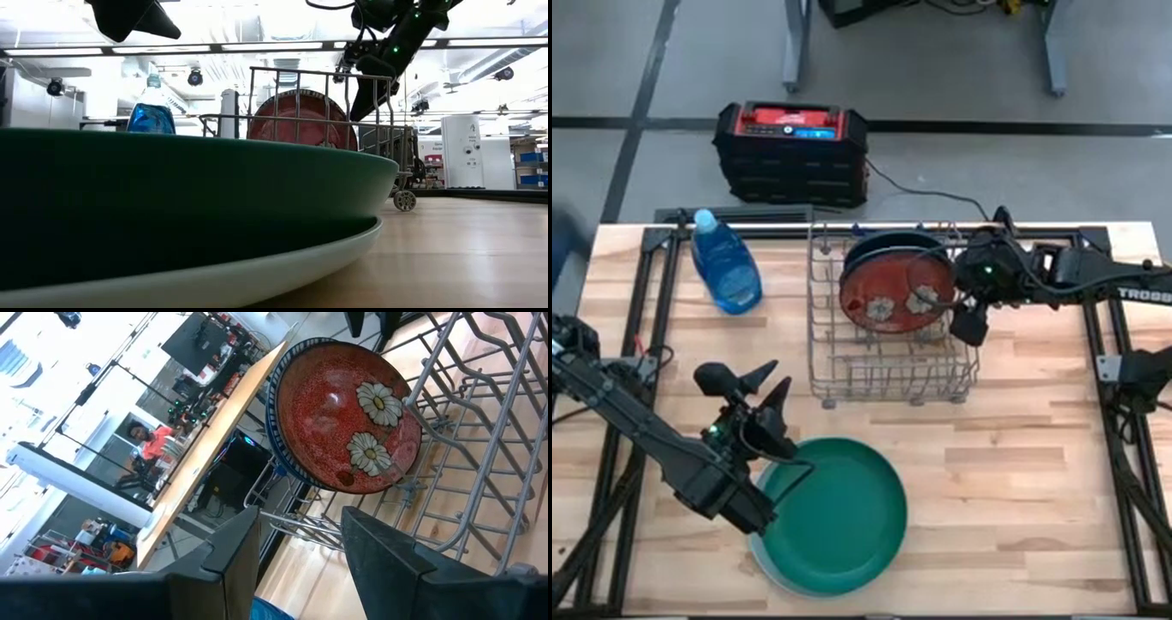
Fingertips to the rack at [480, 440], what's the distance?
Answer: 32.1 centimetres
